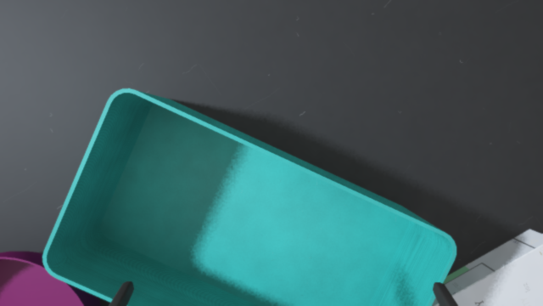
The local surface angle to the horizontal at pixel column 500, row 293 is 0 deg.
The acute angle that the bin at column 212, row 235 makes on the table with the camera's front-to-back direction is 66 deg.
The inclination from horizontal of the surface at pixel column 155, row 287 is 90 deg.
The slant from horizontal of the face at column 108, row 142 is 90 deg.
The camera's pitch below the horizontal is 86 deg.
